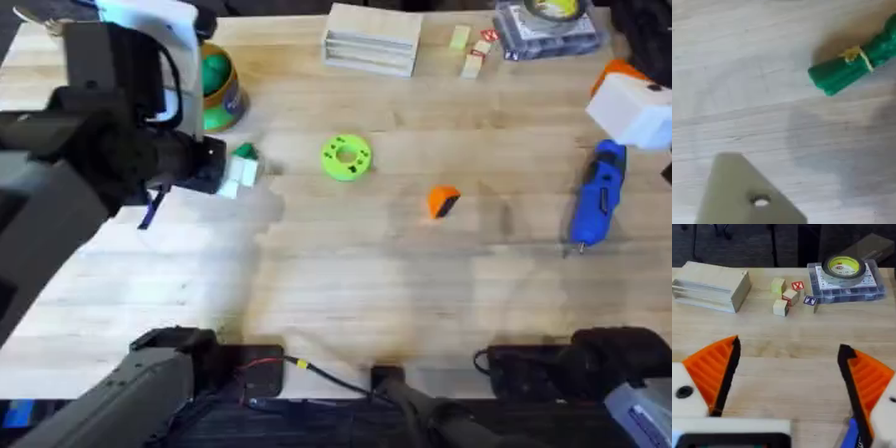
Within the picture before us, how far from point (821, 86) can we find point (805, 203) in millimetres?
108

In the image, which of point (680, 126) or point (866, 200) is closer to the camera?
point (866, 200)

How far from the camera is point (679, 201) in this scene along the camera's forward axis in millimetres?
340

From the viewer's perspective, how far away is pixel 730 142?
12.67 inches

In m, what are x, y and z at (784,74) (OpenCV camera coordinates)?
(0.000, -0.033, 0.305)

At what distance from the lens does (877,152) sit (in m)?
0.29

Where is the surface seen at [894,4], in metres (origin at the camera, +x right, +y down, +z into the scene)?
(0.091, -0.089, 0.278)

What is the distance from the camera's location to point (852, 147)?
0.959ft

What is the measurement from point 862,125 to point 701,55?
0.525 ft

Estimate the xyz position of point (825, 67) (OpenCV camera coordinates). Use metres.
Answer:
(0.034, -0.036, 0.275)

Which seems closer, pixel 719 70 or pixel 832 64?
pixel 832 64

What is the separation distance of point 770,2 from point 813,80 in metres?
0.08

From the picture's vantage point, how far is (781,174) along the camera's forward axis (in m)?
0.31

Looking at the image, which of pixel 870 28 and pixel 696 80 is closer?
pixel 870 28

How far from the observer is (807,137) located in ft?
0.99

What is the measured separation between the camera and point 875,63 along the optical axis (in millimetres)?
268

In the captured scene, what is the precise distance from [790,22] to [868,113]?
104 millimetres

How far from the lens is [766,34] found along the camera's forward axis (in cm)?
30.7

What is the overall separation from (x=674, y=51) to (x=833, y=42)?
0.15 m

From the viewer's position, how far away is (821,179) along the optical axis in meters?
0.30
